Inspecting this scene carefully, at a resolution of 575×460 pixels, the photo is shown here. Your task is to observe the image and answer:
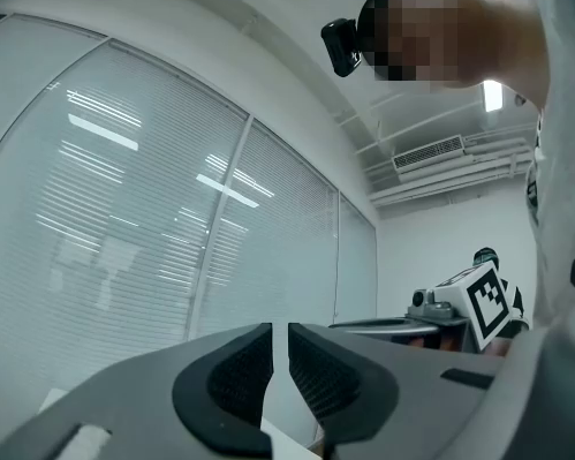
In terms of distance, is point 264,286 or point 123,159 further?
point 264,286

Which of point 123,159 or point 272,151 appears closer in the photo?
point 123,159

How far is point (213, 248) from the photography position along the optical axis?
29.66 inches

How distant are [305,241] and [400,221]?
186.1cm

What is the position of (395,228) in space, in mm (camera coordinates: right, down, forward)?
(1555, -30, 2305)

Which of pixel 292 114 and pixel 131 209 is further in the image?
pixel 292 114

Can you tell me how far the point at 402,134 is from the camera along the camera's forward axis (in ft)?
6.720

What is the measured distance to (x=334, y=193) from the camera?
1.681 m

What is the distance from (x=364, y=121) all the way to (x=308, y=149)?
3.585ft

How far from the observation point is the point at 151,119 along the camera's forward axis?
623 mm

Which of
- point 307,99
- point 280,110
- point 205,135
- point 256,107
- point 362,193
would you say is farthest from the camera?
point 362,193

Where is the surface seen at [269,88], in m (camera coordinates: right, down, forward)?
(-0.141, -1.238, 1.285)

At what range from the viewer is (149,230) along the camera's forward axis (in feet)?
1.891

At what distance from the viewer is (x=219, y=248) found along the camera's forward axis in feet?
2.534

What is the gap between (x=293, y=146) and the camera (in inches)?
51.10

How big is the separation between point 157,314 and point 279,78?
2.098 meters

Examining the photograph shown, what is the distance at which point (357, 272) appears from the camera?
1704 mm

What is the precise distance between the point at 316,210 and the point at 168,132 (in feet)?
3.680

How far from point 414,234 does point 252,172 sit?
2.256 m

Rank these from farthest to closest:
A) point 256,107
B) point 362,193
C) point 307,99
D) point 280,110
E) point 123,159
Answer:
point 362,193 > point 307,99 > point 280,110 > point 256,107 > point 123,159

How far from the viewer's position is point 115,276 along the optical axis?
451 millimetres

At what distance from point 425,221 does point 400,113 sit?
1455 millimetres

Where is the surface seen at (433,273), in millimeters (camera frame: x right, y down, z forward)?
(1803, 508, 1765)
